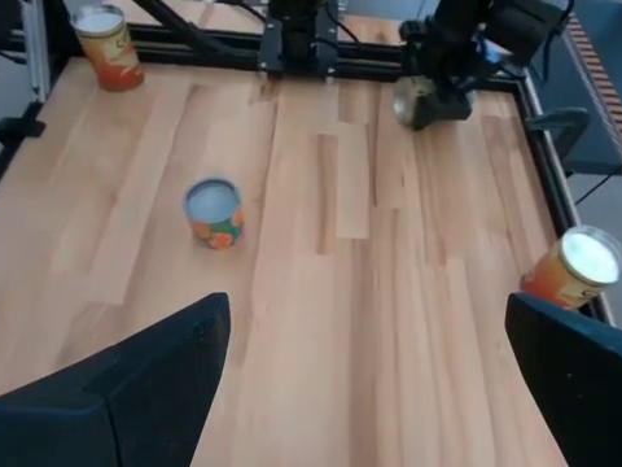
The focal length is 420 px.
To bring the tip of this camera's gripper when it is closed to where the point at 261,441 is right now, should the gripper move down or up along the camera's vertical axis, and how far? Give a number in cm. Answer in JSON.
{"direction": "down", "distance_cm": 18.0}

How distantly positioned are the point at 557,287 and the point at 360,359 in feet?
0.737

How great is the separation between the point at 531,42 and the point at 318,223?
12.53 inches

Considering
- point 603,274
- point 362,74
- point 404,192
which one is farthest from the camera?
point 362,74

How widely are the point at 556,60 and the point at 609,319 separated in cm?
218.8

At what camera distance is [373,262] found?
511 millimetres

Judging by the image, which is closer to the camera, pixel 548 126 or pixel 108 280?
pixel 108 280

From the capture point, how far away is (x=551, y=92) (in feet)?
6.553

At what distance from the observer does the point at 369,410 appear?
16.56 inches

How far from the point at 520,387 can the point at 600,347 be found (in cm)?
42.9

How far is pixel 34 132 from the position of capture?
1.947ft

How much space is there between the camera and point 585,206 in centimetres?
163.3

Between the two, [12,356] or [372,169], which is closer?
[12,356]

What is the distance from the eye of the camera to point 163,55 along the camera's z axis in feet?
2.248

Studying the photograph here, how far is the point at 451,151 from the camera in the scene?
24.37 inches

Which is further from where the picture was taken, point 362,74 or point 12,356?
point 362,74

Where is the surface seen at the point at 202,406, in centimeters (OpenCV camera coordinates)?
(-2.2, 3.6, 8.9)

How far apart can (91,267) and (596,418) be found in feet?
1.696

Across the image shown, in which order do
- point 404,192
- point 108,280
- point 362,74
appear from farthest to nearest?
1. point 362,74
2. point 404,192
3. point 108,280

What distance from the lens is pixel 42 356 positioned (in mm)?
437

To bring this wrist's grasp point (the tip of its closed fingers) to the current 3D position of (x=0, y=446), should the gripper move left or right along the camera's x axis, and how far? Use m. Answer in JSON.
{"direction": "left", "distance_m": 0.047}

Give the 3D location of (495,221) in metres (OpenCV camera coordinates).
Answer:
(0.249, -0.017, 0.552)

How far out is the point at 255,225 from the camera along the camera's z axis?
1.747 ft

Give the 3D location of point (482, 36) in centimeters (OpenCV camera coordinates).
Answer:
(20.6, -23.5, 49.1)

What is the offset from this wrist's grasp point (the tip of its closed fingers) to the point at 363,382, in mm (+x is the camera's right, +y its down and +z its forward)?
(38, 136, 328)

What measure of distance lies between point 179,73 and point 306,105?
212 millimetres

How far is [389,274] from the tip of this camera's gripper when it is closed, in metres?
0.404
